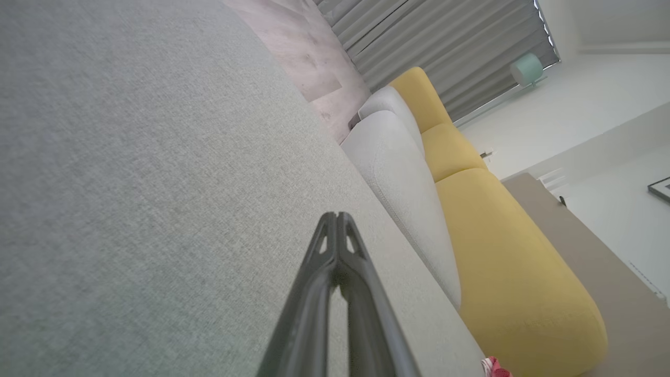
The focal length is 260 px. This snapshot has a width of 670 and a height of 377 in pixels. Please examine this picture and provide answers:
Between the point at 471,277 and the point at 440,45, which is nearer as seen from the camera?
the point at 471,277

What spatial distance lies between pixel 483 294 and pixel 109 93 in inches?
38.97

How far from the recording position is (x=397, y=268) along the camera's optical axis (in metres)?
0.344

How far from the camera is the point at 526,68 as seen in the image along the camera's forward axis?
2488 millimetres

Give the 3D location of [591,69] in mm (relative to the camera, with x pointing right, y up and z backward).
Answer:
(2361, 1200, -2223)

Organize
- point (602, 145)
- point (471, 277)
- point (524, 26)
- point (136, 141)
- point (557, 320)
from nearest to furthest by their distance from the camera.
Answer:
point (136, 141)
point (557, 320)
point (471, 277)
point (602, 145)
point (524, 26)

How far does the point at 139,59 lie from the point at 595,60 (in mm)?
3624

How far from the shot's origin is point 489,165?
2.019 m

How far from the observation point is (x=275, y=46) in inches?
54.03

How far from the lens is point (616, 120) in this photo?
1.514 m

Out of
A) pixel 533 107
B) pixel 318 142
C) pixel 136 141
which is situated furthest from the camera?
pixel 533 107

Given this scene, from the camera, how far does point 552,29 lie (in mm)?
2659

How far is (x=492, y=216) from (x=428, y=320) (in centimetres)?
94.2

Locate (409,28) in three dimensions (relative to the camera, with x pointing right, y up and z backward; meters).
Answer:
(0.881, 2.033, -2.974)

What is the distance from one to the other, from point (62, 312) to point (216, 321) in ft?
0.212

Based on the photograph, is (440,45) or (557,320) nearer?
(557,320)

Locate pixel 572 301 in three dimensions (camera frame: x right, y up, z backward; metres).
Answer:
(0.658, -0.282, -0.679)

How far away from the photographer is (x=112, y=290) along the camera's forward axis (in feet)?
0.359

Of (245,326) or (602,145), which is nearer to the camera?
(245,326)

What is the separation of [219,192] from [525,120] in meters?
2.811

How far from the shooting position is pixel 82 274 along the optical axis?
0.104 meters

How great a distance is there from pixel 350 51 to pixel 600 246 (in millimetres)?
3156

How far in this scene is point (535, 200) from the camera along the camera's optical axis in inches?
57.05
